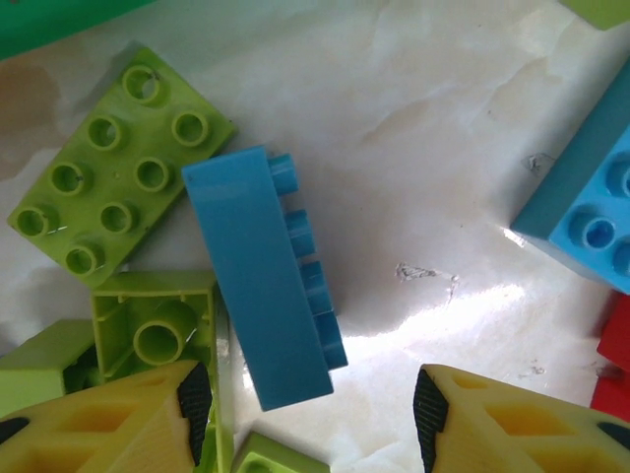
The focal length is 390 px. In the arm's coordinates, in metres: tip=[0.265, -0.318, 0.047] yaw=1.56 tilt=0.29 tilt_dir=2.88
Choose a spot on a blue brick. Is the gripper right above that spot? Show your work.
Blue brick: pixel (261, 297)
Going straight down, the gripper lands at: (310, 369)
Gap right in the picture ≈ -0.011 m
Gap up in the picture ≈ 0.020 m
Picture right, in the arm's axes = (cos(yaw), sin(yaw)) = (cos(1.56), sin(1.56)) = (0.011, 1.000)
Picture up, in the arm's axes = (-sin(yaw), cos(yaw)) = (-1.000, 0.011)
Move = gap right × picture right + gap up × picture up = -0.011 × (0.011, 1.000) + 0.020 × (-1.000, 0.011) = (-0.020, -0.011) m
Goal = tip + move = (0.265, -0.318) + (-0.020, -0.011) = (0.245, -0.329) m
Distance to move = √((-0.020)² + (-0.011)²) = 0.023 m
Lined up (within 0.02 m)? 0.023 ≥ 0.02, so no
